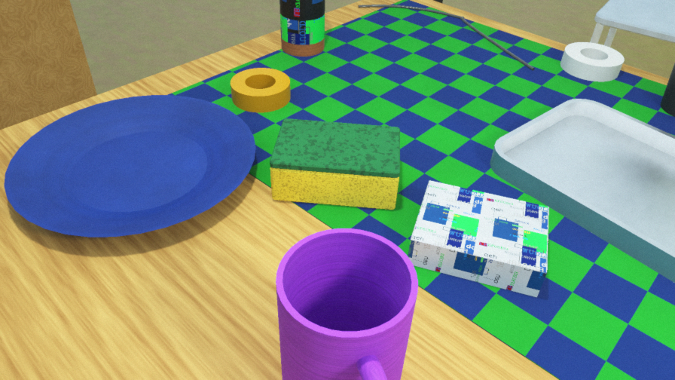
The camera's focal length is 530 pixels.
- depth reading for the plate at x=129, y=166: 18.2 in
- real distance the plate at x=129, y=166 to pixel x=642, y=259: 16.6 in
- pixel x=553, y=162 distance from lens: 19.2 in
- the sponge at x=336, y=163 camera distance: 16.3 in
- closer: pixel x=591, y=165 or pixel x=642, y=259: Pixel x=642, y=259
